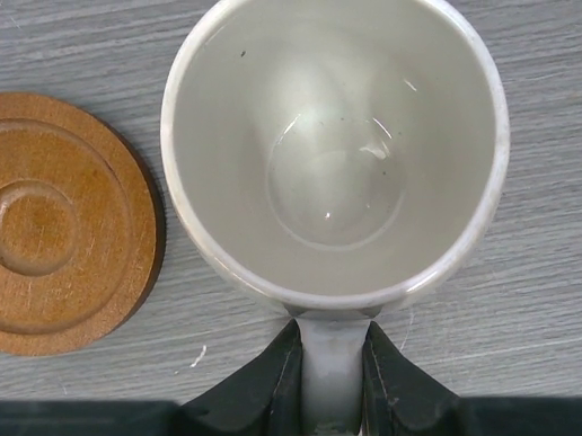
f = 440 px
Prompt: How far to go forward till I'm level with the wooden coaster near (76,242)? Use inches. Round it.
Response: 2 inches in the pointing direction.

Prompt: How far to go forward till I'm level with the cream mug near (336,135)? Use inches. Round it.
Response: 2 inches in the pointing direction.

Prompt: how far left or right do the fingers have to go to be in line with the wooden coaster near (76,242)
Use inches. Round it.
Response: Approximately 4 inches to the left.

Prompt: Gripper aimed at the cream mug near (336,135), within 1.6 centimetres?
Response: no

